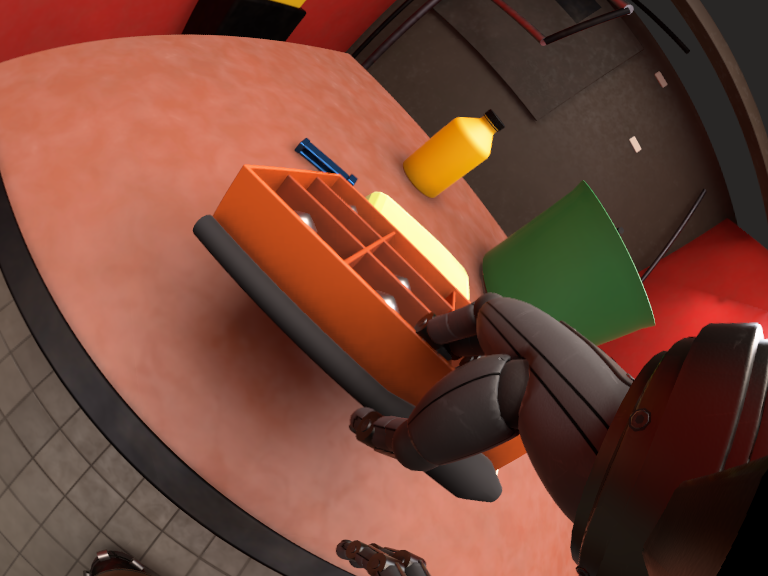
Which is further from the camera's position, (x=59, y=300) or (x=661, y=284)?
(x=661, y=284)

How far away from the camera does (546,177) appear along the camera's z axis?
84.32 inches

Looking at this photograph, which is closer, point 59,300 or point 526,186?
point 59,300

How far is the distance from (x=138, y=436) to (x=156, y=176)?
0.776 feet

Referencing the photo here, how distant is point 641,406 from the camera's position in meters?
0.04

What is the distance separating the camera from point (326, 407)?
27.9cm

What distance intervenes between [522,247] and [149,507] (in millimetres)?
1190

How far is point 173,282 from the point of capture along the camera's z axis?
8.95 inches

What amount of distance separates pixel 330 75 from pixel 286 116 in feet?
1.01

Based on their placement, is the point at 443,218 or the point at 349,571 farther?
the point at 443,218

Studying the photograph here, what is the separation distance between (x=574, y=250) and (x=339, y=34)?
2347 millimetres

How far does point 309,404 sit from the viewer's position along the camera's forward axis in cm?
26.8

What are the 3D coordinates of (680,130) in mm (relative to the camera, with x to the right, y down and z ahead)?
(2212, -1175, 1464)

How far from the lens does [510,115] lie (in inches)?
79.11

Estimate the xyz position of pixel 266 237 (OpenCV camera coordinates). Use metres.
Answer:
(-0.059, -0.025, 0.153)

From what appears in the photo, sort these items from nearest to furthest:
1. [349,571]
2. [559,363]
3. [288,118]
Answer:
[559,363]
[349,571]
[288,118]

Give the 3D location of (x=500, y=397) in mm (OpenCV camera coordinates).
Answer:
(29, 27, 73)

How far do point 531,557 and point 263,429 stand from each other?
49.9 centimetres

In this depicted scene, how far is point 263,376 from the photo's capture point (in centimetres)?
25.1

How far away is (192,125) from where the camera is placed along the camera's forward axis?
304mm

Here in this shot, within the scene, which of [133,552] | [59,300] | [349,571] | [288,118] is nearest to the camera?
[59,300]

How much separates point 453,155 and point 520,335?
1.840ft

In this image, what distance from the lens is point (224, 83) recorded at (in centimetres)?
37.4
